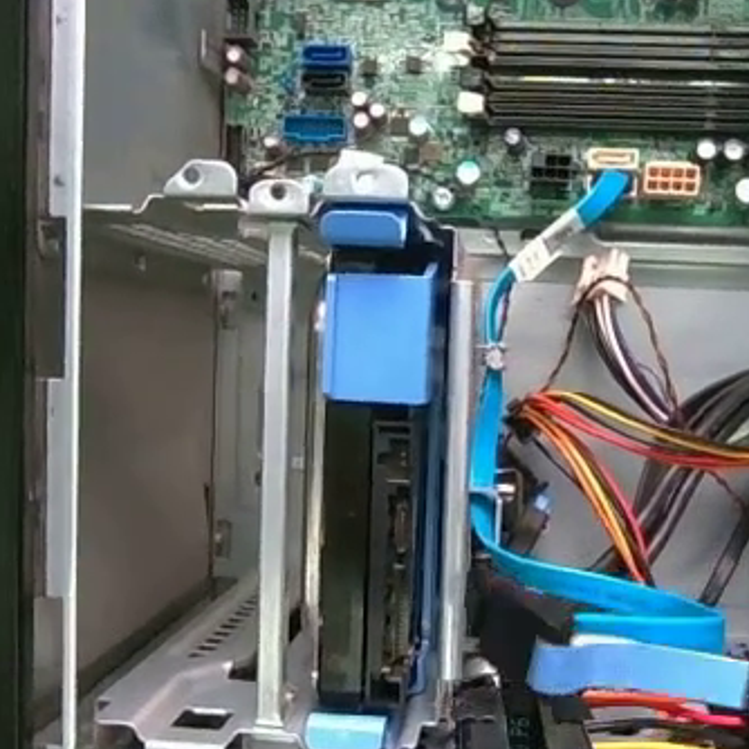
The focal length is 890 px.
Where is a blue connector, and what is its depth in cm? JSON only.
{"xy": [306, 128], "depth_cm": 31.5}
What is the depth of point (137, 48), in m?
0.255
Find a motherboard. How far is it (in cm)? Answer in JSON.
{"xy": [510, 23], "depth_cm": 30.6}
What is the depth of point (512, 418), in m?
0.307
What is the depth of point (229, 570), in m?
0.341
